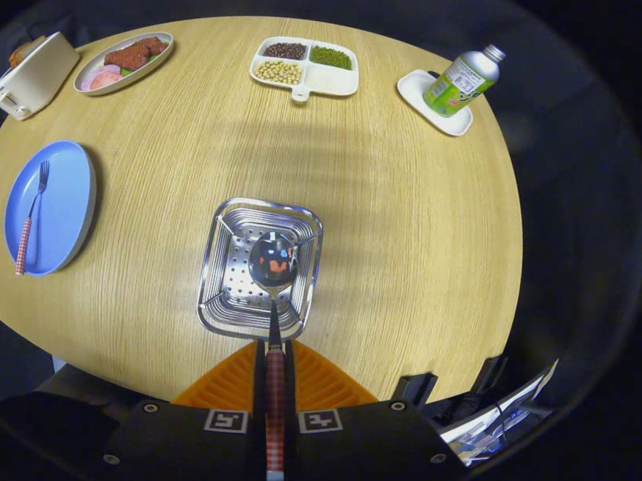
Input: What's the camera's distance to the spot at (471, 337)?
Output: roughly 293 millimeters
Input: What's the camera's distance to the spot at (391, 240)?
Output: roughly 284 millimeters
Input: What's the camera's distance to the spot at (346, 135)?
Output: roughly 294 millimeters
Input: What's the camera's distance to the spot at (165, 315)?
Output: roughly 224 millimeters
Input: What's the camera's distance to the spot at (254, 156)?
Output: roughly 268 millimeters
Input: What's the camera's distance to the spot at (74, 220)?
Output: roughly 204 millimeters
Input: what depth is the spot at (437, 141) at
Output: roughly 324 millimeters
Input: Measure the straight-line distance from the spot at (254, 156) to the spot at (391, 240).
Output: roughly 189 millimeters
